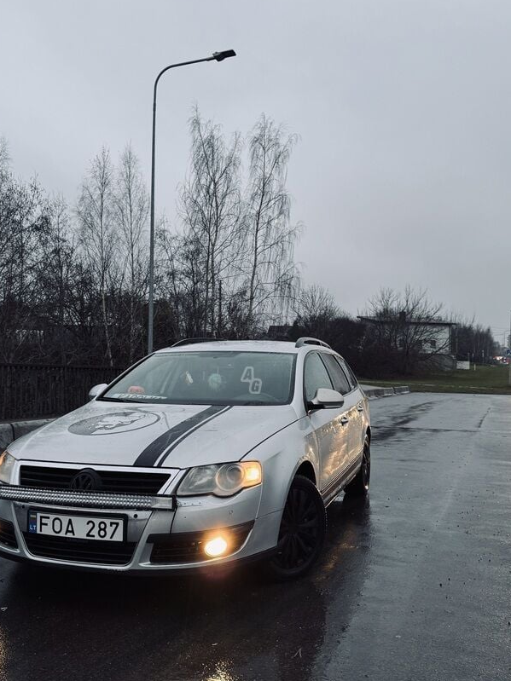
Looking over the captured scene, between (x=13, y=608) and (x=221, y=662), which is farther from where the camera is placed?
(x=13, y=608)

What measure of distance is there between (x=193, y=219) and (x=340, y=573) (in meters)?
28.3

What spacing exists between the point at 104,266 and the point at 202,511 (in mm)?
28275

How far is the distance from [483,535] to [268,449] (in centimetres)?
271

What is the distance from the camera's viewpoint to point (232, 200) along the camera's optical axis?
32789mm

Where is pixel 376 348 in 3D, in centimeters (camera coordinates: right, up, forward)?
(1010, -66, 5858)

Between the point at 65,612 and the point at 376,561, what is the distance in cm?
229

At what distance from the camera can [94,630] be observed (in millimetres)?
3583

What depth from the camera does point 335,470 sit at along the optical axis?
565cm

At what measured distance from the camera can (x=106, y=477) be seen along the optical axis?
378 centimetres

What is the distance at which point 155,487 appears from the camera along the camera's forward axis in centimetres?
372

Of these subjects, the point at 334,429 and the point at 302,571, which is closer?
the point at 302,571

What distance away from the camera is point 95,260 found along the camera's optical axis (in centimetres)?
3184

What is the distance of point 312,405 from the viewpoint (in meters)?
5.11

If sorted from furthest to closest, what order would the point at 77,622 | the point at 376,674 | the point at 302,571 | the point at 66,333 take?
the point at 66,333 → the point at 302,571 → the point at 77,622 → the point at 376,674

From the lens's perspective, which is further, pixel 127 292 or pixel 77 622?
pixel 127 292

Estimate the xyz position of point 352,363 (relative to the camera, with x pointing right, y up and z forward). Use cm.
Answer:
(785, -188, 5662)

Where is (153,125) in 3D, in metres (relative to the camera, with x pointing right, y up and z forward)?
(-2.78, 5.82, 19.38)

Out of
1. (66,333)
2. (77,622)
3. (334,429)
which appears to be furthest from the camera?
(66,333)

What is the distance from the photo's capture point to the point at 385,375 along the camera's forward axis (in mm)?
58239

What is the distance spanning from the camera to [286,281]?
33313mm

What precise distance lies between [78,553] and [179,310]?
82.2ft

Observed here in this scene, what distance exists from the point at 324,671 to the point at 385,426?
1378 centimetres
